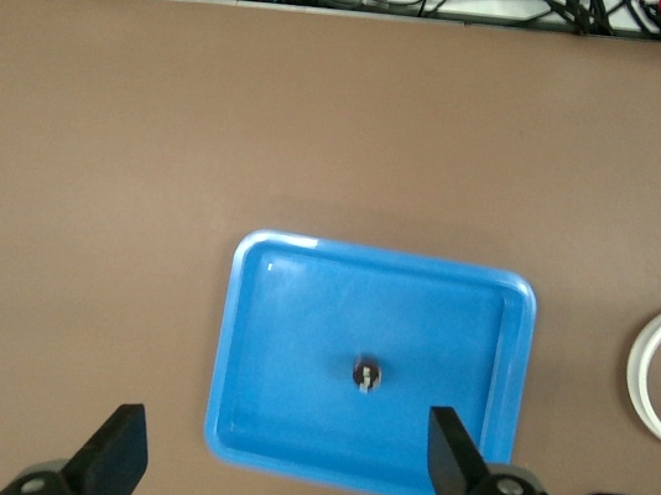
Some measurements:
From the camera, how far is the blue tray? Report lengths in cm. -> Approximately 55.8 centimeters
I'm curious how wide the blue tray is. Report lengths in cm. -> Approximately 33.3 centimeters
